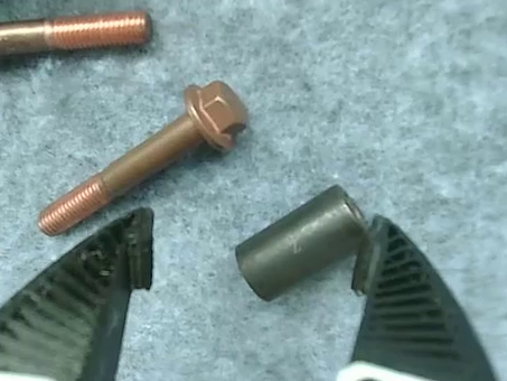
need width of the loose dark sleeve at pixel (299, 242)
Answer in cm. Maybe 1.6 centimeters.
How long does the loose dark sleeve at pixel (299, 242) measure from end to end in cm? My estimate is 3.4 centimeters.
